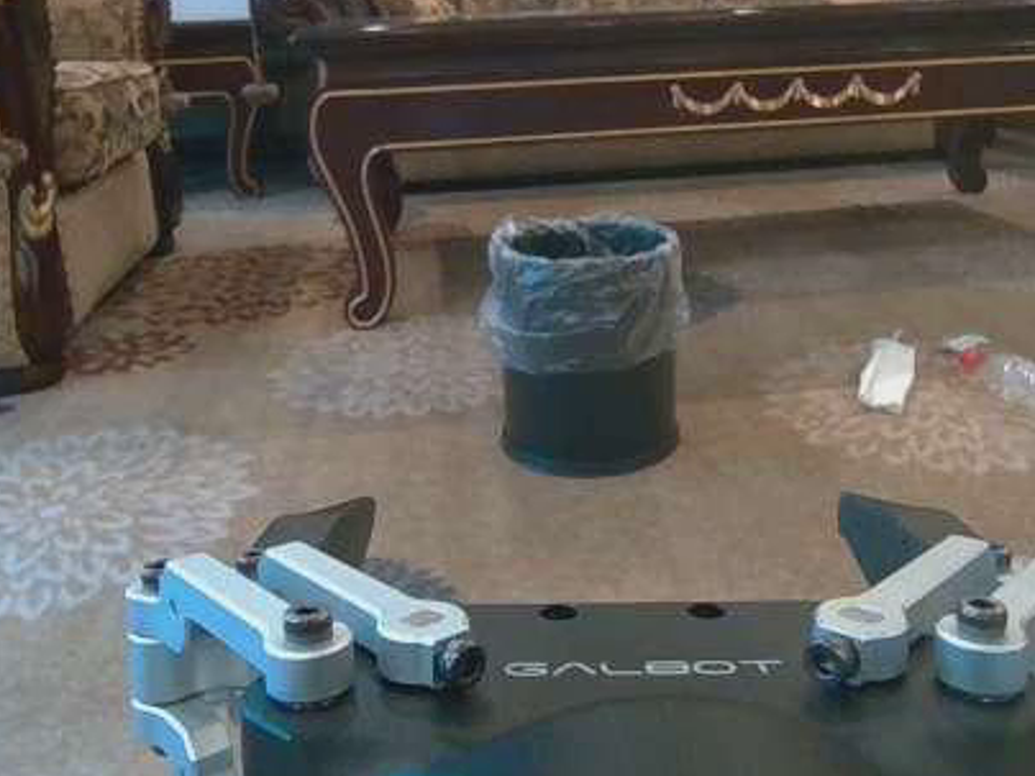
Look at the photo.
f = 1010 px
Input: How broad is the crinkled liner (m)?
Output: 0.23m
